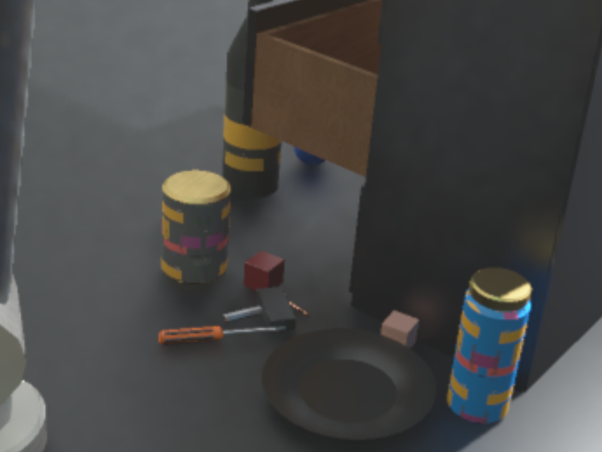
[request] does the camera sit more than 0.5 m from the screwdriver seen at [201, 334]
Reply YES or NO.
[reply] YES
[request] What's the depth to the point at [414, 309], in m? Just the number.
[reply] 1.081
[request] Can you tell me whether the block seen at [264, 271] or the jar seen at [489, 344] is closer to the camera?
[reply] jar
[request] How far is the point at [414, 309] to the jar seen at [489, 344], in m? Just the number.
[reply] 0.163
